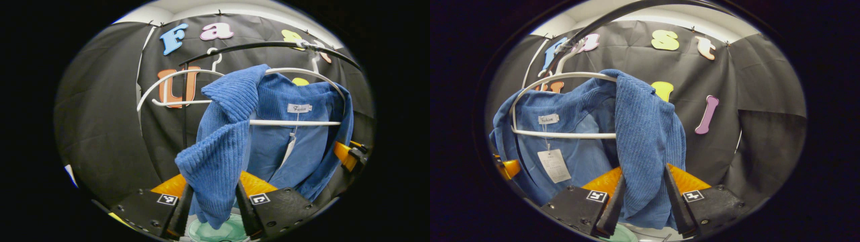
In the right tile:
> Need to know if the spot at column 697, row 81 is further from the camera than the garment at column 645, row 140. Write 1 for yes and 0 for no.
1
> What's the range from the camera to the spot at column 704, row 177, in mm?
685 mm.
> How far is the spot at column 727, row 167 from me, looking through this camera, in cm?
68.5 cm.
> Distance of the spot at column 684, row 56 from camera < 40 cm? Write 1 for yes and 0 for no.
0
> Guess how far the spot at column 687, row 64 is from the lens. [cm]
56.4 cm.
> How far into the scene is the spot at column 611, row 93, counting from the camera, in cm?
14.3 cm.
